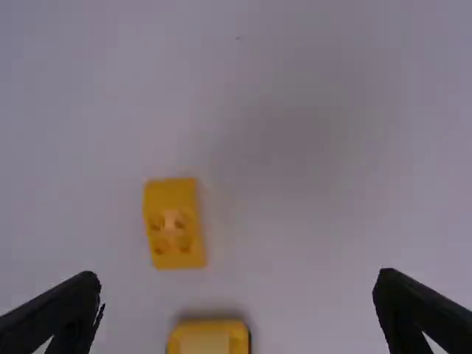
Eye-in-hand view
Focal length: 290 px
To be level with the yellow block at (174, 223), the gripper must still advance seven centimetres.
To center on the yellow block at (174, 223), the arm must translate left.
